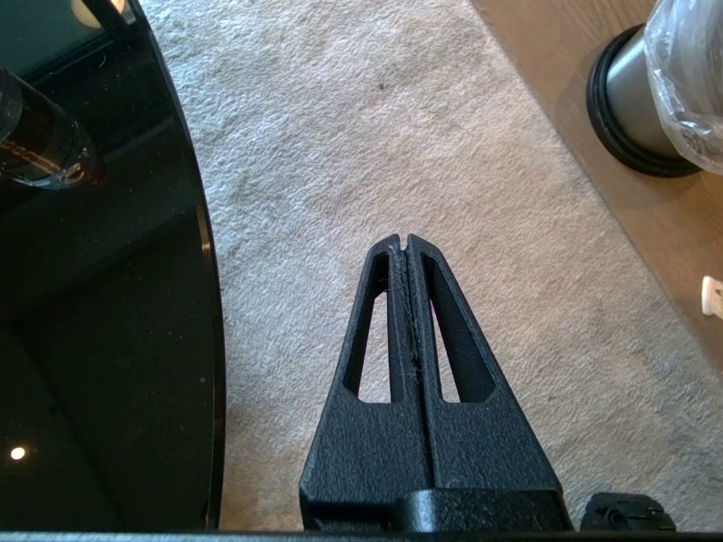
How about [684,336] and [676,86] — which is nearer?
[676,86]

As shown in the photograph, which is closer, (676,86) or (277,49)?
(676,86)

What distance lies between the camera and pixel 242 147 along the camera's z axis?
0.69m

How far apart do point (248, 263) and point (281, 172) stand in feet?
0.44

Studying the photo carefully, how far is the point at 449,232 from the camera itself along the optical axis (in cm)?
68.1

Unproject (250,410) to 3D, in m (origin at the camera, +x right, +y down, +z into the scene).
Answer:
(-0.146, 0.184, 0.641)

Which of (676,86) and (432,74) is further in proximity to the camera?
(432,74)

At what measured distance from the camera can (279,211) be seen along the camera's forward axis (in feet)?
2.23

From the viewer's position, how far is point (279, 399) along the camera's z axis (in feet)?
2.11

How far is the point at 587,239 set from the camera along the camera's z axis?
0.69 metres

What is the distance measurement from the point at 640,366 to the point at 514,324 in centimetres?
18.3

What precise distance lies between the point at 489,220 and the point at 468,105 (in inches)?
6.72

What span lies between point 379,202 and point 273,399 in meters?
0.30

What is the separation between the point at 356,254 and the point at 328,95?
0.770 ft

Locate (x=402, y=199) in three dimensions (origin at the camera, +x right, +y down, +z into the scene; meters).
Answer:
(0.057, -0.098, 0.685)

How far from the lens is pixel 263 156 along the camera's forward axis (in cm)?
69.0

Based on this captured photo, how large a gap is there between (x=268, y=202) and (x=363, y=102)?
0.20 meters

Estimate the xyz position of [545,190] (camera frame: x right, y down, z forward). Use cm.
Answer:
(26.0, -11.4, 69.3)

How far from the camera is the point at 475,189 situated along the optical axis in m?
0.69

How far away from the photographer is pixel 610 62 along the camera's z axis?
2.293 feet

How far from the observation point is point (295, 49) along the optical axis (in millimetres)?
712
